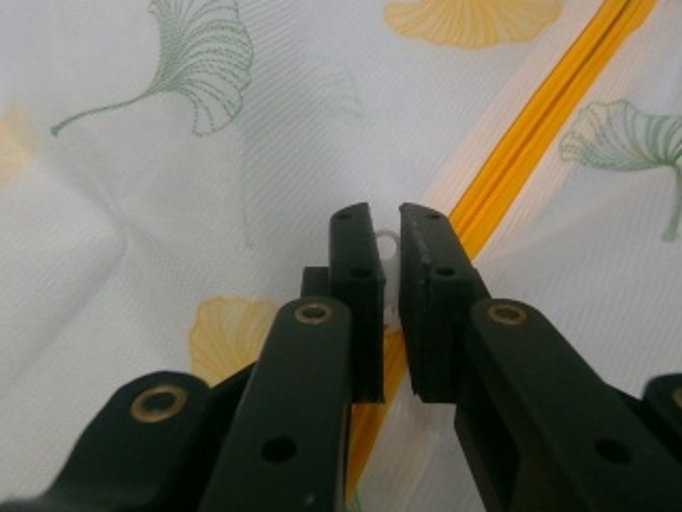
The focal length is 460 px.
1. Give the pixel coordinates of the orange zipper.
(529, 137)
